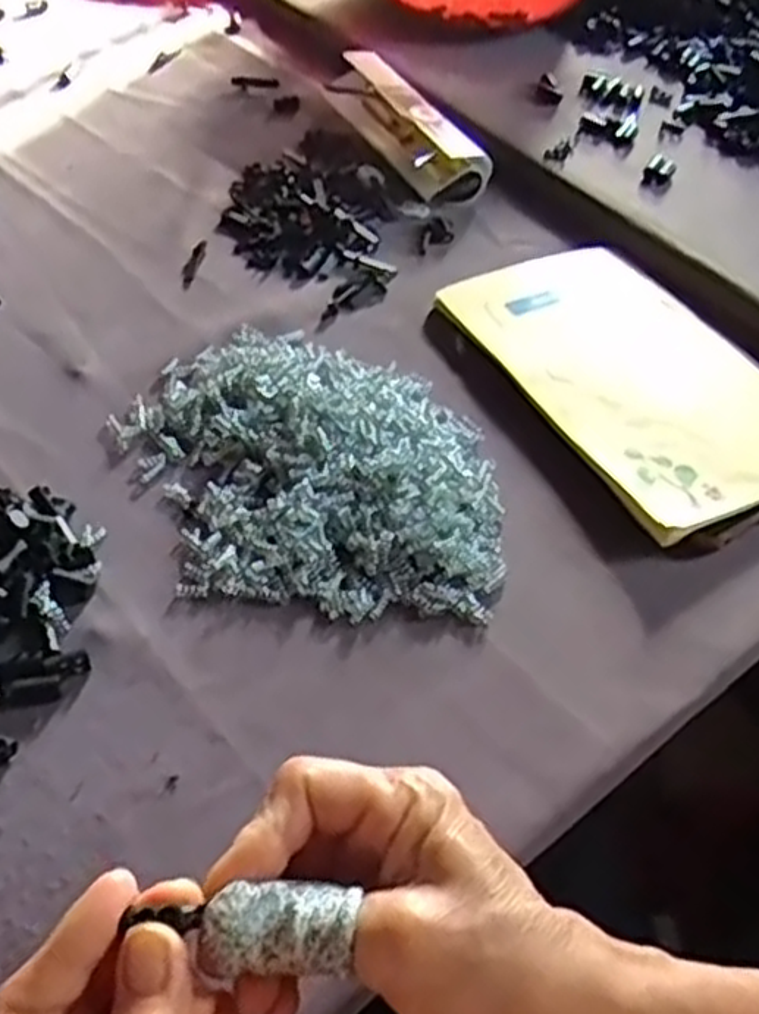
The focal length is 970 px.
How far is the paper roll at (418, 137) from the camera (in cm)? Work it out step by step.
Opposite edges: (342, 52), (488, 184)
Actual size ≈ 13.4 cm
Size in the image = √((488 − 342)² + (184 − 52)²) = 197 px
Depth = focal length × actual size / size in the image = 970 × 13.4 / 197 = 66.0 cm
